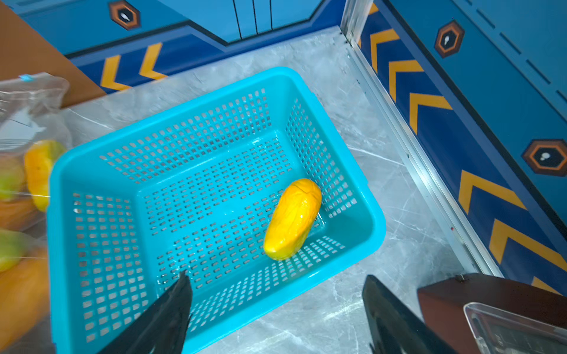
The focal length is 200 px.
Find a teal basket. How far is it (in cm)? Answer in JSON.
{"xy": [166, 194], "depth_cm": 34.2}
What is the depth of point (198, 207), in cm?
33.7
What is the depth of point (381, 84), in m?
0.468
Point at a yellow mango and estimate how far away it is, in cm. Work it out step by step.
Pixel: (296, 211)
Edges: (274, 211), (310, 228)
Size in pixels = √((310 - 274)² + (228 - 211)²) = 40 px
Real size ≈ 5.5 cm
Distance from the camera = focal length × real size / size in pixels = 200 × 5.5 / 40 = 27.5 cm
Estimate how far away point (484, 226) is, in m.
0.336
